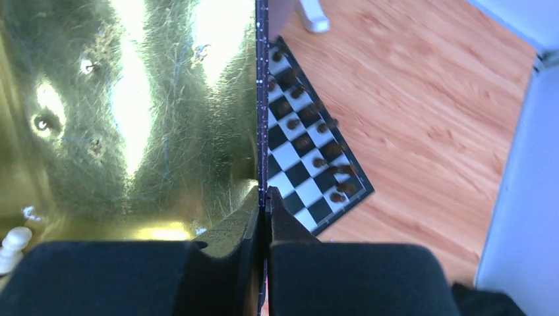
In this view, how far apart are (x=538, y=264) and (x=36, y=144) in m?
0.691

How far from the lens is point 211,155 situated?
0.502ft

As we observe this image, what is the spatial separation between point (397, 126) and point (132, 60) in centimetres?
44.2

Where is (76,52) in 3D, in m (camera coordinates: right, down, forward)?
(-0.098, -0.051, 0.137)

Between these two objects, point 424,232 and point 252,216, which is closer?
point 252,216

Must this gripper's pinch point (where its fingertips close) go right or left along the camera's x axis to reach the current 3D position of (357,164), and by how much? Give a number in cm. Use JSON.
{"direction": "right", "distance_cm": 13.2}

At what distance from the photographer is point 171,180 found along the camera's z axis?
15.8 cm

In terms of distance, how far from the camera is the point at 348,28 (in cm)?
47.2

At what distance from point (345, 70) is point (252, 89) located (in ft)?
1.194

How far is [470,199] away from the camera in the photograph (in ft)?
1.671

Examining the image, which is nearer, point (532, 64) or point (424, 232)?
point (424, 232)

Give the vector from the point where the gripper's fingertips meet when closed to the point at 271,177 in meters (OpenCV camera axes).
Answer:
(-0.001, 0.010, 0.255)

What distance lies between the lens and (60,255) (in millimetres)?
33

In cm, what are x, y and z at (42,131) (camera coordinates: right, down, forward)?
(-12.6, -1.3, 15.1)

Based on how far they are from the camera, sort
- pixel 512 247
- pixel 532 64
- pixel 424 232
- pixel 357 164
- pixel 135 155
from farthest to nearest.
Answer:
pixel 532 64 → pixel 512 247 → pixel 424 232 → pixel 357 164 → pixel 135 155

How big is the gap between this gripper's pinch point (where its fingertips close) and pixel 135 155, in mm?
74

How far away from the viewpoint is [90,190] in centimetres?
16.2

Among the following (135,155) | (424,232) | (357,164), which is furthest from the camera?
(424,232)

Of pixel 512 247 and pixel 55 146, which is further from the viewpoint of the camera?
pixel 512 247

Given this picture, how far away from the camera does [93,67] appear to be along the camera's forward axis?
0.140 metres

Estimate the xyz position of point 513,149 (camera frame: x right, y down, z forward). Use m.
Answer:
(0.463, -0.014, 0.548)

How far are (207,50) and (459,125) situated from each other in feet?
1.736

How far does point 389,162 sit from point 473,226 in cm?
20.5

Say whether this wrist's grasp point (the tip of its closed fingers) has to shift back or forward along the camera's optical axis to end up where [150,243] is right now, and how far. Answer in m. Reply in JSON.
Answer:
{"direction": "back", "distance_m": 0.116}

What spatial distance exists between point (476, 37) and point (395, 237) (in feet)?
1.373

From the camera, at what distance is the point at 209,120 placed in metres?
0.148

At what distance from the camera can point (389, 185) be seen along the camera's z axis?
0.469m
